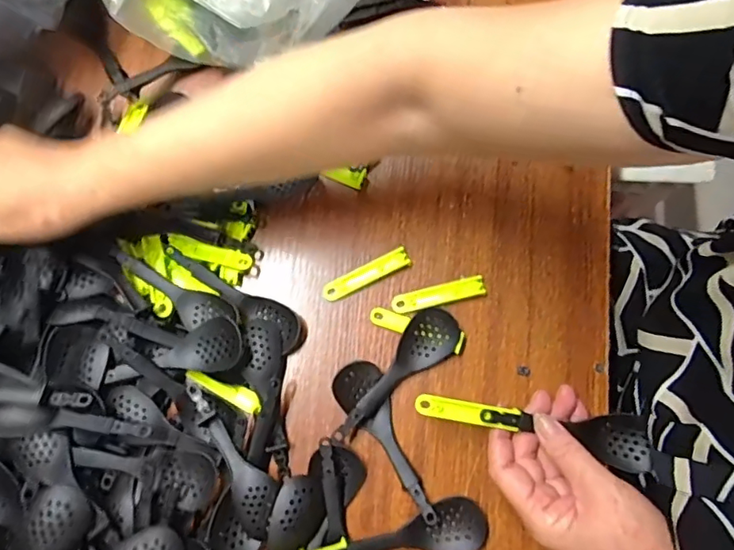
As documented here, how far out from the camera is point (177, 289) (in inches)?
16.98

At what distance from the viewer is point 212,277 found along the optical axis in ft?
1.421

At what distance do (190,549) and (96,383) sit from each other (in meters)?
0.140

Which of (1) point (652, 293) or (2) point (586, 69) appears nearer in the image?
(2) point (586, 69)

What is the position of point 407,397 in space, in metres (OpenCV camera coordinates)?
(0.032, 0.097, 0.420)

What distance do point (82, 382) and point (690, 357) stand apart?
15.95 inches

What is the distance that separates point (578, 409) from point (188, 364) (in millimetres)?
299

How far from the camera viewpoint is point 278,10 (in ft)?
1.408

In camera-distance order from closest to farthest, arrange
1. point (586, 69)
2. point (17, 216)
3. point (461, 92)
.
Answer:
point (586, 69)
point (461, 92)
point (17, 216)

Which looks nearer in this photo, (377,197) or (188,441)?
(188,441)

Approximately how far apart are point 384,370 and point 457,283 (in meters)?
0.093

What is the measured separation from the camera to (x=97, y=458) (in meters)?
0.388

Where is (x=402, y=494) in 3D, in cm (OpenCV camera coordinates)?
(2.7, 16.8, 40.3)

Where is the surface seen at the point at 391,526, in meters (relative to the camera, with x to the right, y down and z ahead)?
(0.019, 0.189, 0.396)

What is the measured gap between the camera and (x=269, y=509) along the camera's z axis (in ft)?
1.267

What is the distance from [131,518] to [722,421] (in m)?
0.387

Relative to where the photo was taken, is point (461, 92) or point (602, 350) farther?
point (602, 350)

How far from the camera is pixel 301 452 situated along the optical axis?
408 mm

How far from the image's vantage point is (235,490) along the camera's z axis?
0.384m

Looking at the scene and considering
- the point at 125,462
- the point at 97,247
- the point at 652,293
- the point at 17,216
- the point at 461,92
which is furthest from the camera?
the point at 652,293

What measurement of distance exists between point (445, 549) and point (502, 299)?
0.196 metres

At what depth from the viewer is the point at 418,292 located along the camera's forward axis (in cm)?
43.3

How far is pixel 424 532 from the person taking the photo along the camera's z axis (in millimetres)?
394
